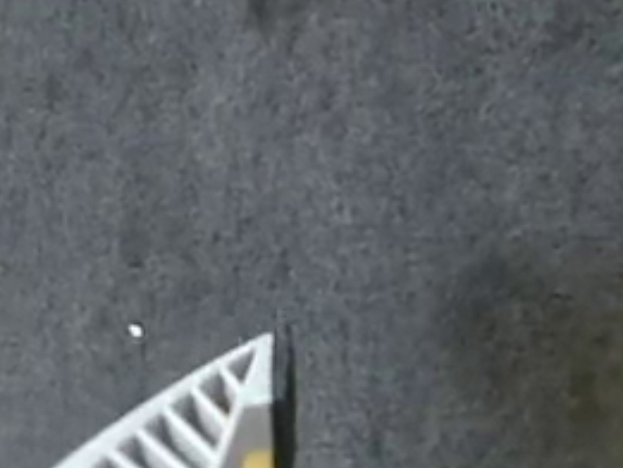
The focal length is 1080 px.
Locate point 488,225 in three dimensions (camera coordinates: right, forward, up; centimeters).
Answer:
(2.4, 14.6, 0.1)

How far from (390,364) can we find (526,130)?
0.122 feet

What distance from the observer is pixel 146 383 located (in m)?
0.167

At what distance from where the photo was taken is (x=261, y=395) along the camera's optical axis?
115mm

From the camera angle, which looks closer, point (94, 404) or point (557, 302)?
point (557, 302)

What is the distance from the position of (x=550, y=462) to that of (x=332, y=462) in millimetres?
30

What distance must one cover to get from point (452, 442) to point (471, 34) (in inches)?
2.20

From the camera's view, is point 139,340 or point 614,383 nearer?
point 614,383

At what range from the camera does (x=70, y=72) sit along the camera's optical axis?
7.06 inches

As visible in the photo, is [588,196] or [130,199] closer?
[588,196]

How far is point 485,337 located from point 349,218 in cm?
2.6

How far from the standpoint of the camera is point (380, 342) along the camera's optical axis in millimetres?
151

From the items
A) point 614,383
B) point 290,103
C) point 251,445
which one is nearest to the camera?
point 251,445

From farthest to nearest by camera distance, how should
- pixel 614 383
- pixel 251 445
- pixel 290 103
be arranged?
pixel 290 103 → pixel 614 383 → pixel 251 445

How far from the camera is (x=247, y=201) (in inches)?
6.40

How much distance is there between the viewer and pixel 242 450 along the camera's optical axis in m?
0.109

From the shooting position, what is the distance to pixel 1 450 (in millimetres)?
177

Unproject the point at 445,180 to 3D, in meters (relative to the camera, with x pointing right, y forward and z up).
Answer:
(0.019, 0.149, 0.007)

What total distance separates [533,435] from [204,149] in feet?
0.214

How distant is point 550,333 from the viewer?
14.1cm

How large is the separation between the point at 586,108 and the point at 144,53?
71 mm

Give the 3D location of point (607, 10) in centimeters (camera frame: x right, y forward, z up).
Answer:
(3.9, 14.2, 2.9)

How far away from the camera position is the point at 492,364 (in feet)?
0.473
